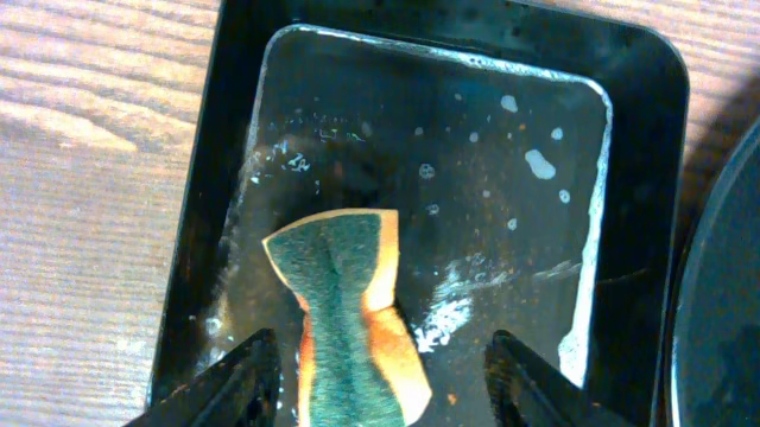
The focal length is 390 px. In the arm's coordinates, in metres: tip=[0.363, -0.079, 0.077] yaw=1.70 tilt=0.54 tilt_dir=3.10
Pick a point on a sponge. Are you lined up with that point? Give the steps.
Sponge: at (334, 250)
Spot straight below the gripper: (366, 312)
Error right in the picture ~ -0.012 m
Error up in the picture ~ 0.024 m
Picture right, in the arm's axes = (cos(yaw), sin(yaw)) = (cos(1.70), sin(1.70)) = (-0.129, 0.992)
Picture up, in the arm's axes = (-sin(yaw), cos(yaw)) = (-0.992, -0.129)
Move = error right * picture right + error up * picture up = -0.012 * (-0.129, 0.992) + 0.024 * (-0.992, -0.129) = (-0.022, -0.015) m
New position = tip + move = (0.363, -0.079) + (-0.022, -0.015) = (0.341, -0.094) m
Length of the move = sqrt((-0.022)**2 + (-0.015)**2) = 0.027 m
Lined up (within 0.02 m)? 0.027 >= 0.02, so no
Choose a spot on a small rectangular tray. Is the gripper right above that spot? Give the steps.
Small rectangular tray: at (453, 173)
Spot straight below the gripper: (366, 312)
Error right in the picture ~ 0.043 m
Error up in the picture ~ 0.060 m
Picture right, in the arm's axes = (cos(yaw), sin(yaw)) = (cos(1.70), sin(1.70)) = (-0.129, 0.992)
Picture up, in the arm's axes = (-sin(yaw), cos(yaw)) = (-0.992, -0.129)
Move = error right * picture right + error up * picture up = 0.043 * (-0.129, 0.992) + 0.060 * (-0.992, -0.129) = (-0.065, 0.035) m
New position = tip + move = (0.363, -0.079) + (-0.065, 0.035) = (0.298, -0.044) m
Length of the move = sqrt((-0.065)**2 + 0.035**2) = 0.074 m
Lined up (within 0.02 m)? 0.074 >= 0.02, so no
